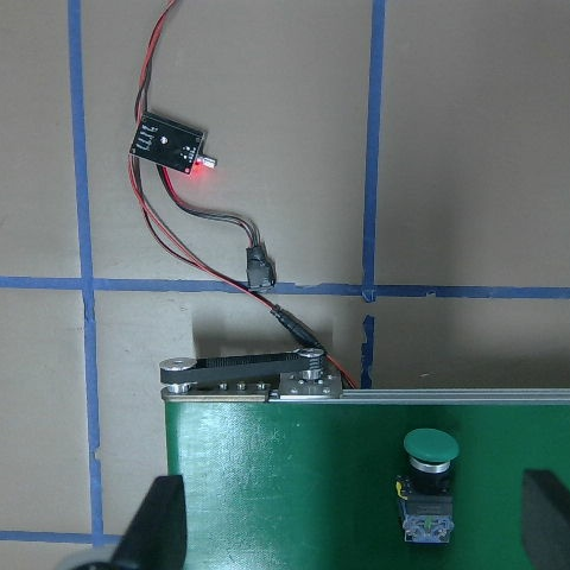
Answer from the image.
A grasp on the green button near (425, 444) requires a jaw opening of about 2.5 centimeters.
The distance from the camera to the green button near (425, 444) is 40.3 centimeters.
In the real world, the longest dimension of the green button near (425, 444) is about 4.0 centimeters.
